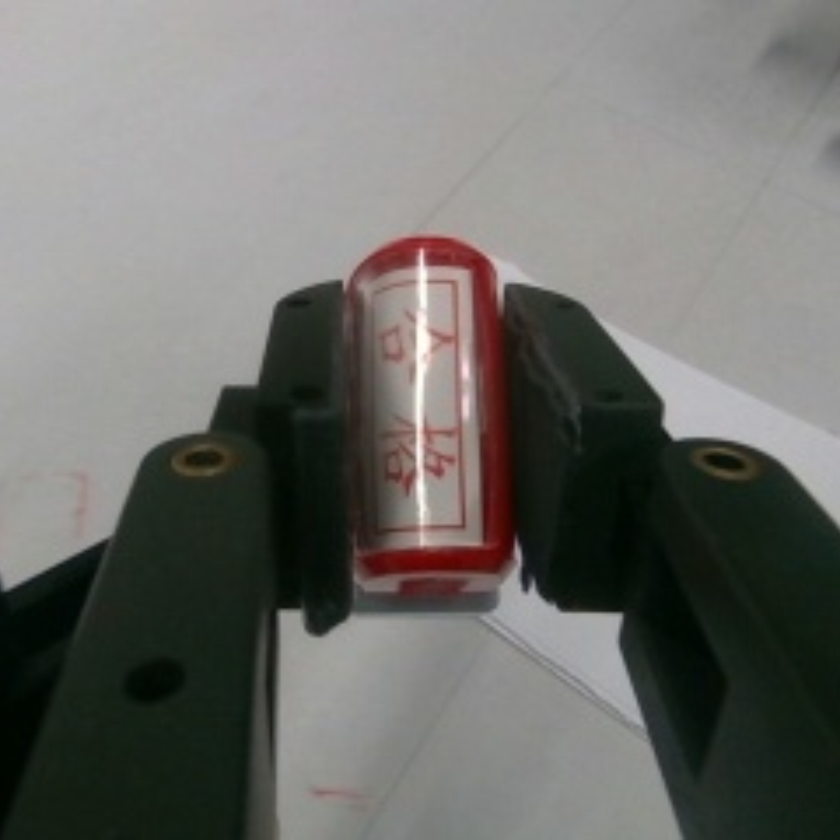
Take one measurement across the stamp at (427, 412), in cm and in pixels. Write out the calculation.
Physical size ≈ 4.9 cm
Edges: (422, 239), (433, 592)
Apparent size = √((433 - 422)² + (592 - 239)²) = 353 px
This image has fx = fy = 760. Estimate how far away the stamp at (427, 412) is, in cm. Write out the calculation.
Depth = focal length × physical size / apparent size = 760 × 4.9 / 353 = 10.5 cm
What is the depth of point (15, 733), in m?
0.065
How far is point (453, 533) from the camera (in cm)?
9.8
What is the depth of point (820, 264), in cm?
27.2
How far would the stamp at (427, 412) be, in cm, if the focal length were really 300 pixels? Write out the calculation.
Depth = focal length × physical size / apparent size = 300 × 4.9 / 353 = 4.2 cm
